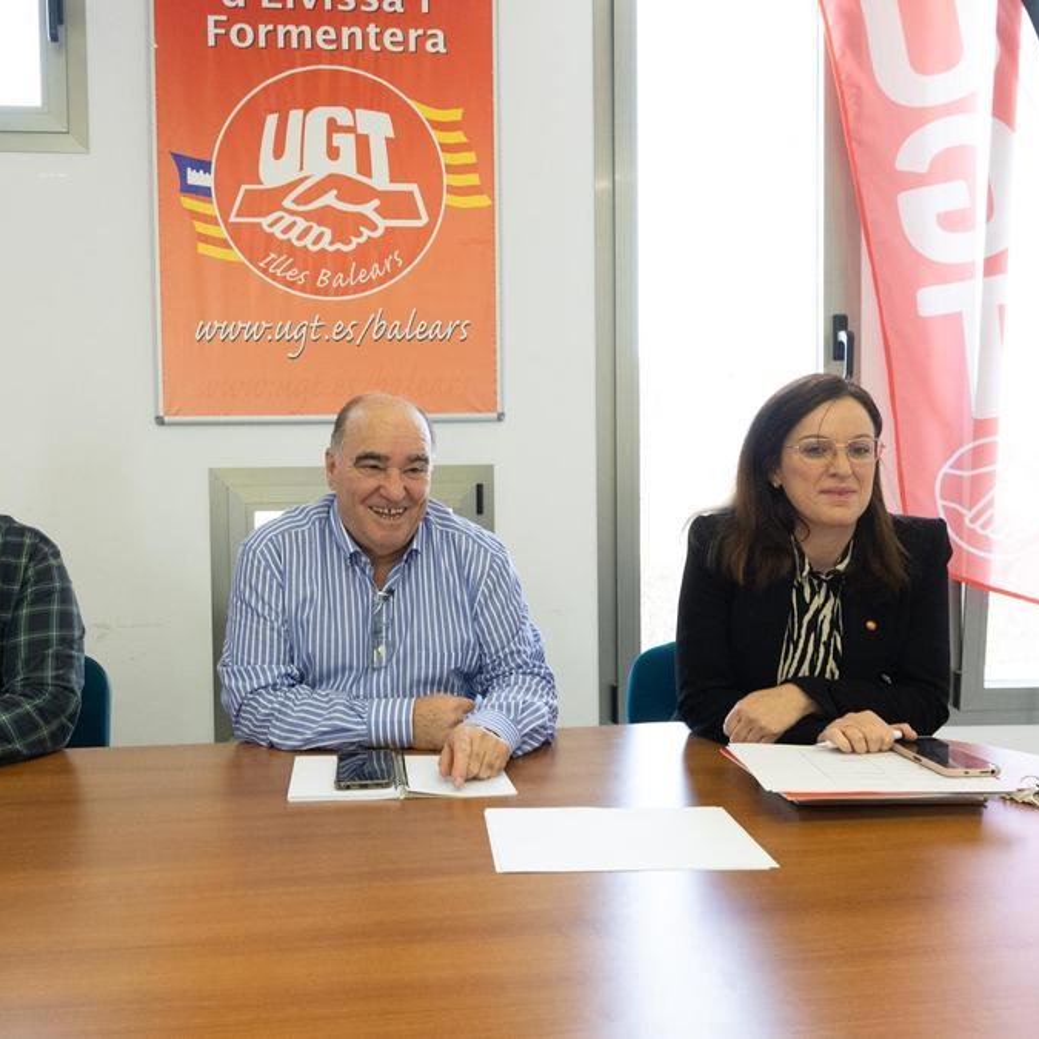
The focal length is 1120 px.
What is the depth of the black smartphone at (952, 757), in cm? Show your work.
Opposite edges: (896, 742), (998, 775)
True size parallel to the image plane: about 15.9 cm
Size in the image = sqrt((998 - 896)^2 + (775 - 742)^2) = 107 px
Distance from the camera = focal length * true size / size in the image = 1120 * 15.9 / 107 = 166.4 cm
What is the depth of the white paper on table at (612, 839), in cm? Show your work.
Opposite edges: (488, 841), (753, 838)
True size parallel to the image plane: about 33.2 cm
Size in the image = sqrt((753 - 488)^2 + (841 - 838)^2) = 265 px
Distance from the camera = focal length * true size / size in the image = 1120 * 33.2 / 265 = 140.3 cm
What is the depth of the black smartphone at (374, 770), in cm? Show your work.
Opposite edges: (335, 771), (402, 770)
True size parallel to the image plane: about 10.3 cm
Size in the image = sqrt((402 - 335)^2 + (771 - 770)^2) = 67 px
Distance from the camera = focal length * true size / size in the image = 1120 * 10.3 / 67 = 172.2 cm
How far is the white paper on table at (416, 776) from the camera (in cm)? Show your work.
Opposite edges: (289, 779), (509, 779)
True size parallel to the image plane: about 32.5 cm
Size in the image = 509 - 289 = 220 px
Distance from the camera = focal length * true size / size in the image = 1120 * 32.5 / 220 = 165.5 cm
